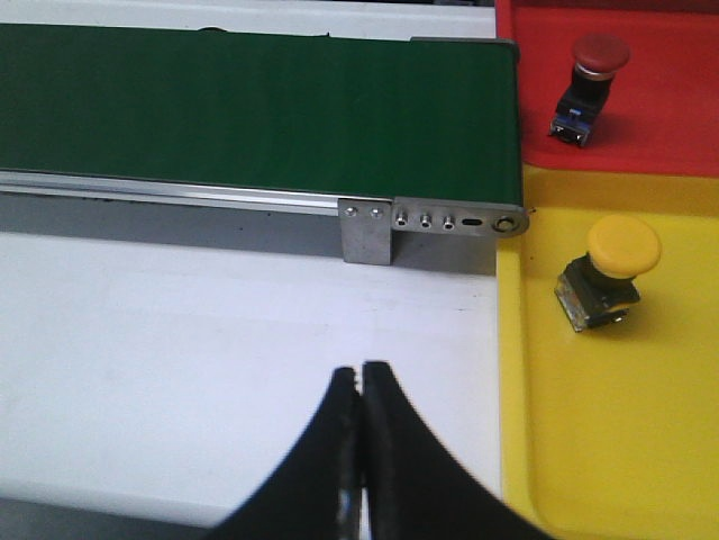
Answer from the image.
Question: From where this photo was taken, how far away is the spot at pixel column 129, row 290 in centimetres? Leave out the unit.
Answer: 38.5

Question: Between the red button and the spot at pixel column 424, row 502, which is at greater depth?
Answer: red button

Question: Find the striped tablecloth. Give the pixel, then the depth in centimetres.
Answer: Striped tablecloth not found.

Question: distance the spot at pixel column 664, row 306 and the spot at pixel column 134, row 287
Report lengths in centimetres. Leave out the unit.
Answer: 35.4

